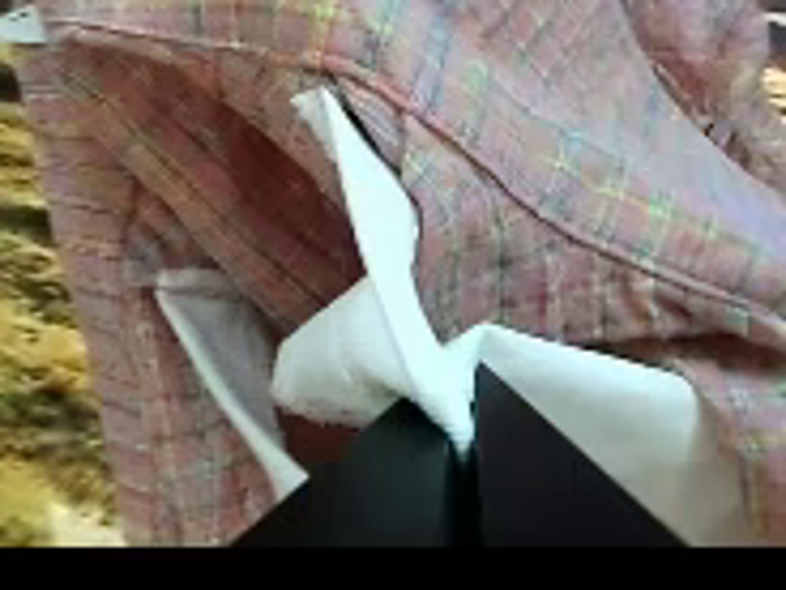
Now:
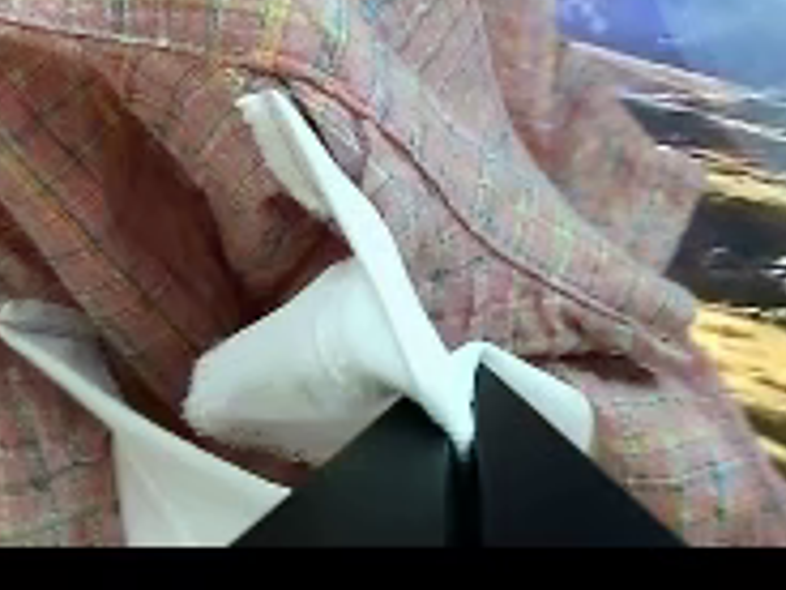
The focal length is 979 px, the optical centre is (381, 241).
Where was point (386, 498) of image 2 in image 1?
on the gripper
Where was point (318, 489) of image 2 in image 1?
on the gripper
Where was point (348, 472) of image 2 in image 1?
on the gripper
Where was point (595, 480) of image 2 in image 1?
on the gripper
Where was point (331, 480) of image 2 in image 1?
on the gripper
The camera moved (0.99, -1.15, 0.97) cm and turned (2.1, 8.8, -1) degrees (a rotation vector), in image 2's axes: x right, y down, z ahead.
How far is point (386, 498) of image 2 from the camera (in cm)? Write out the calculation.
Same point in image 1: it moves with the camera, so can't triangulate
Depth ≈ 11.4 cm
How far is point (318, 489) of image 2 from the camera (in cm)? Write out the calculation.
Same point in image 1: it moves with the camera, so can't triangulate
Depth ≈ 11.5 cm
